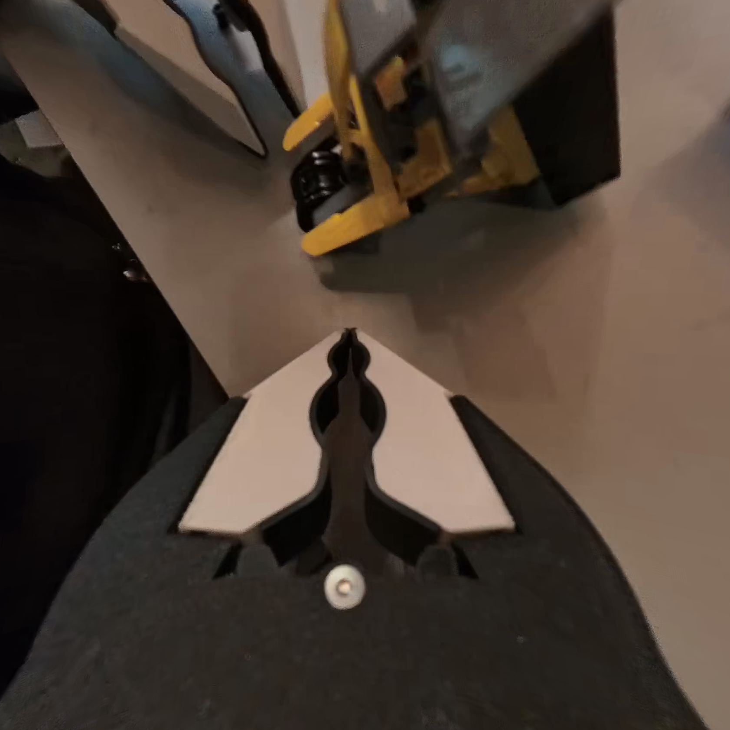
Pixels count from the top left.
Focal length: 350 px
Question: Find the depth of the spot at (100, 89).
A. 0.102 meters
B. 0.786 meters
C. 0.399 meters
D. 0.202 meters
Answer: D

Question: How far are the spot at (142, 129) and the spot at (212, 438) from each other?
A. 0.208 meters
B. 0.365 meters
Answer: A

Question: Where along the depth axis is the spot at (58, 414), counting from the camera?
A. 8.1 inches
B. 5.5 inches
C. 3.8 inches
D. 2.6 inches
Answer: A

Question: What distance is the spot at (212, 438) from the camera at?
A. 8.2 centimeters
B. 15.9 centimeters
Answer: A

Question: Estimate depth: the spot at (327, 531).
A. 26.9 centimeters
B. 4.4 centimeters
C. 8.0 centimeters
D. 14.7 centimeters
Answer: D

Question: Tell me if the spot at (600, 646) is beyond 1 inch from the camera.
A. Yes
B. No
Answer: A

